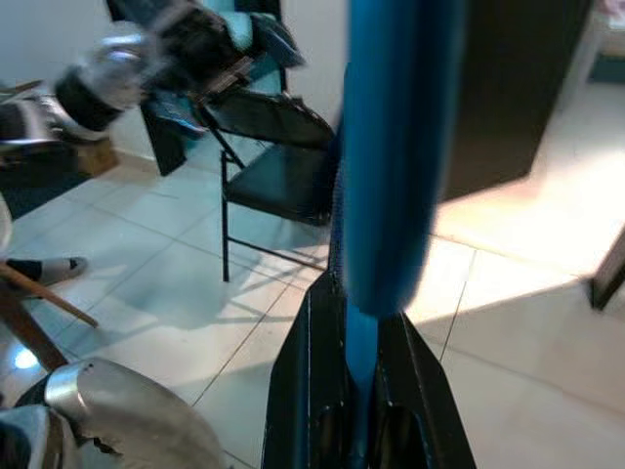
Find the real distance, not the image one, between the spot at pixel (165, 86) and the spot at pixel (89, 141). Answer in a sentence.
Between the spot at pixel (165, 86) and the spot at pixel (89, 141), the distance is 0.135 metres.
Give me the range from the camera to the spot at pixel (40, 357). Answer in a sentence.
Seen from the camera, the spot at pixel (40, 357) lies at a depth of 0.971 metres.
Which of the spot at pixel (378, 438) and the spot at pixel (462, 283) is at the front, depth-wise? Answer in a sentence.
Of the spot at pixel (462, 283) and the spot at pixel (378, 438), the one nearer the lens is the spot at pixel (378, 438).
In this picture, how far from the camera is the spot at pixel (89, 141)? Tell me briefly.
The spot at pixel (89, 141) sits 0.388 metres from the camera.
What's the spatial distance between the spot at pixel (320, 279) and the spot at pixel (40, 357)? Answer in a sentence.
distance from the spot at pixel (320, 279) to the spot at pixel (40, 357) is roughly 1.146 metres
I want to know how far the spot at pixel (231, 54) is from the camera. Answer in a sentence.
Relative to the camera, the spot at pixel (231, 54) sits at a depth of 0.296 metres.
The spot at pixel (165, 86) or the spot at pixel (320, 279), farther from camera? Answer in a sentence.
When the spot at pixel (165, 86) and the spot at pixel (320, 279) are compared by camera distance, the farther is the spot at pixel (165, 86).
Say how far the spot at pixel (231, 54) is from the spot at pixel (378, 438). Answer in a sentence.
distance from the spot at pixel (231, 54) to the spot at pixel (378, 438) is roughly 0.293 metres
